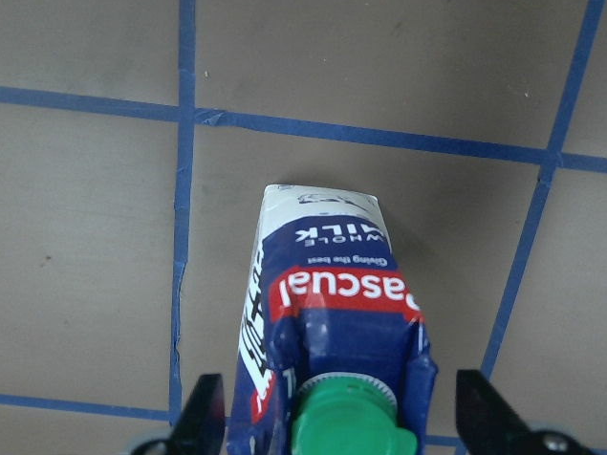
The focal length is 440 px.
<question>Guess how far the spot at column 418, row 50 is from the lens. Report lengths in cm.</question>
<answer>The camera is 26.7 centimetres from the spot at column 418, row 50.</answer>
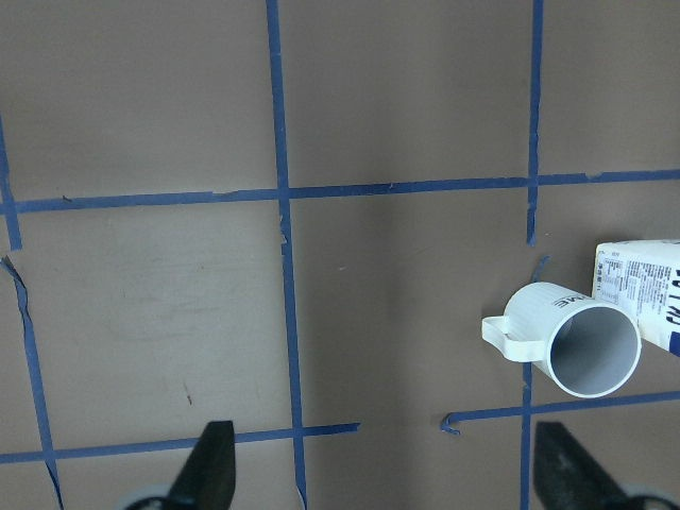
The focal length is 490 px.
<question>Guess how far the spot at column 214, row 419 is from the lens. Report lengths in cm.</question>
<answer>The camera is 49.7 centimetres from the spot at column 214, row 419.</answer>
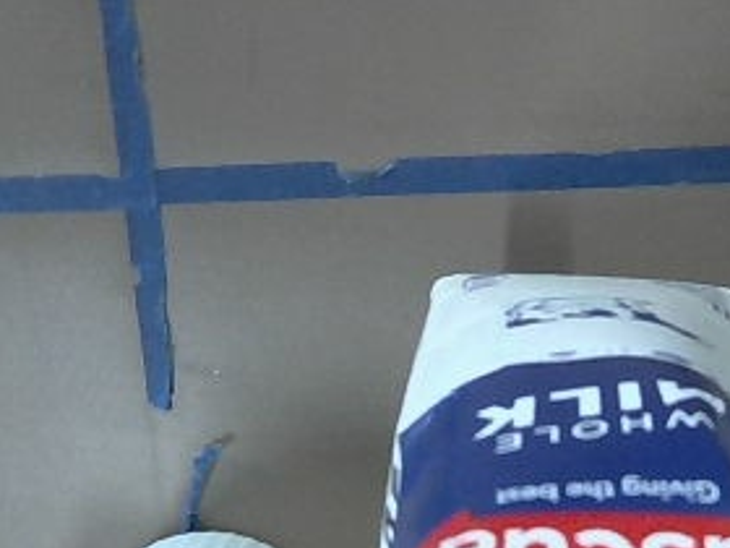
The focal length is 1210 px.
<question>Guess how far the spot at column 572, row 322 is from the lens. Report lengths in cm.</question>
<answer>The camera is 21.5 centimetres from the spot at column 572, row 322.</answer>
